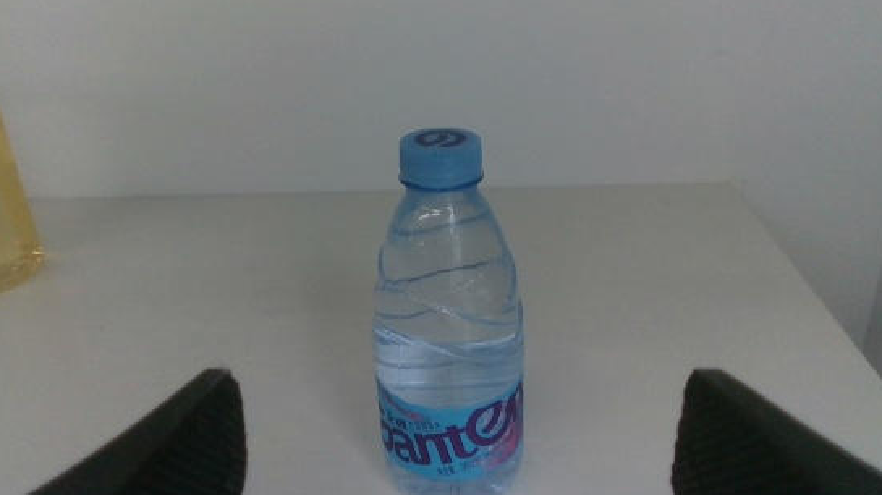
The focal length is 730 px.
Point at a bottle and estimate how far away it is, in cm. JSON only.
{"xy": [447, 303], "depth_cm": 27.1}
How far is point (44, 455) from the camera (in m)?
0.363
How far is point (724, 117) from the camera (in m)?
0.599
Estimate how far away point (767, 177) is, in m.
0.620
